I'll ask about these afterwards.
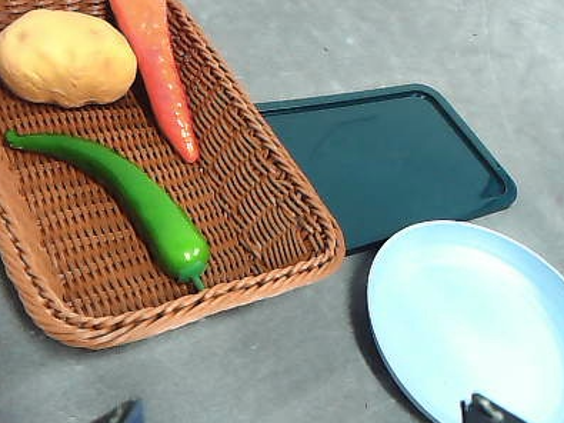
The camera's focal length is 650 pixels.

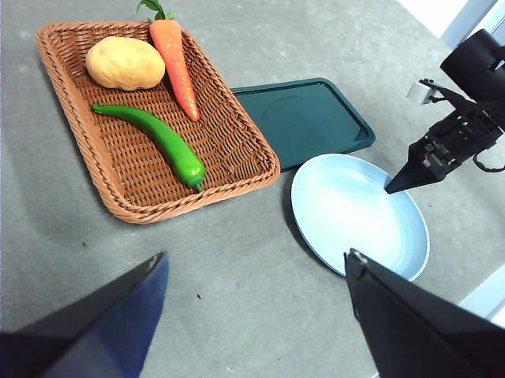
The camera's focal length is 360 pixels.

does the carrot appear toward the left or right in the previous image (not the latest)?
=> Left.
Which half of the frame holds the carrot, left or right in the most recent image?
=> Left.
